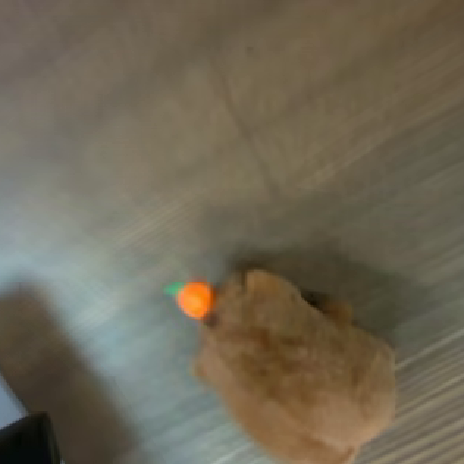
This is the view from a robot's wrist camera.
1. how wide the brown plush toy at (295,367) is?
10.7 cm.
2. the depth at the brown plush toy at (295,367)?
21.6 cm.
